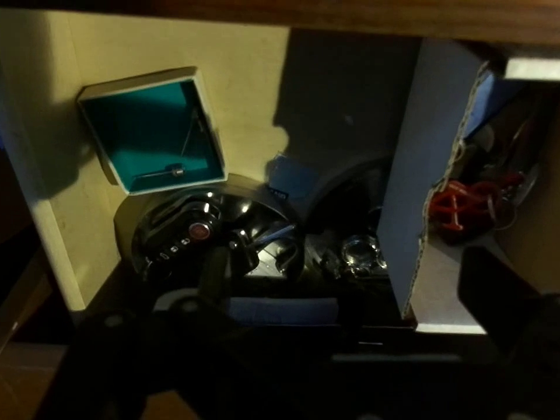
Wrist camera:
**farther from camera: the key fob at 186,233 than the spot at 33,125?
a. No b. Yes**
b.

